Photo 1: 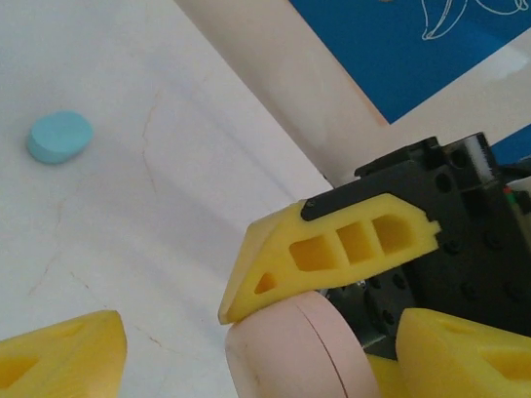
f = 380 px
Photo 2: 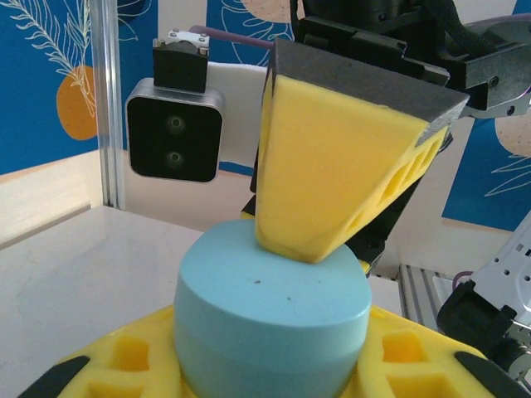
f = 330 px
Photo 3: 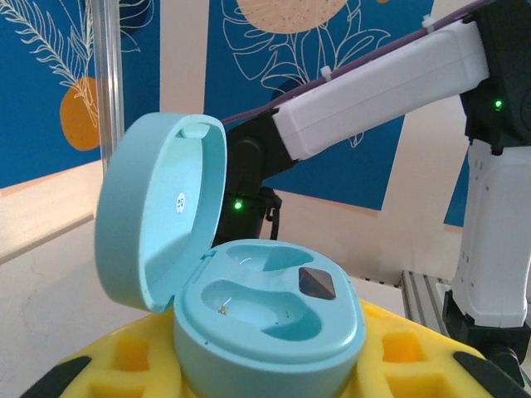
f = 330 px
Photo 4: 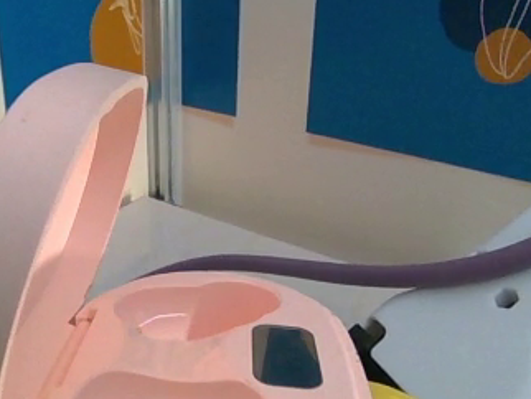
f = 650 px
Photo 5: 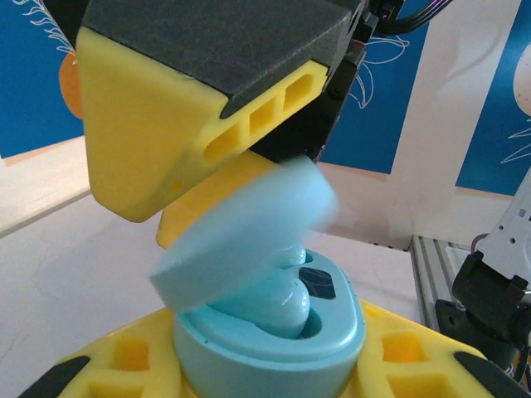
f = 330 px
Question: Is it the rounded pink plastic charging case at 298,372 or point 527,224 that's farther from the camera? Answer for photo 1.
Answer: point 527,224

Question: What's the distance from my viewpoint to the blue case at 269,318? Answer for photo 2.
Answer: 5.6 cm

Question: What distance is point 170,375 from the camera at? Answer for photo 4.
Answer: 7.8 cm

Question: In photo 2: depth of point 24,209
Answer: 63.6 cm

